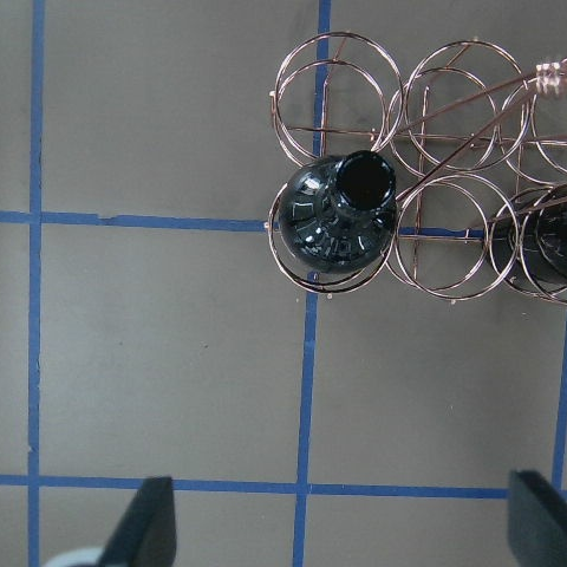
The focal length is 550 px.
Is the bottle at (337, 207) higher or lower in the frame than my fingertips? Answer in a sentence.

The bottle at (337, 207) is higher in the frame.

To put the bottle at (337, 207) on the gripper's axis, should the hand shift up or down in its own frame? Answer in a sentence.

Move the gripper up.

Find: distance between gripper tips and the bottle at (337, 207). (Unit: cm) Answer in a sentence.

I'd put it at 12.1 centimeters.

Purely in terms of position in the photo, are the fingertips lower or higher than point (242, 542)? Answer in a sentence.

The fingertips are higher in the photo.

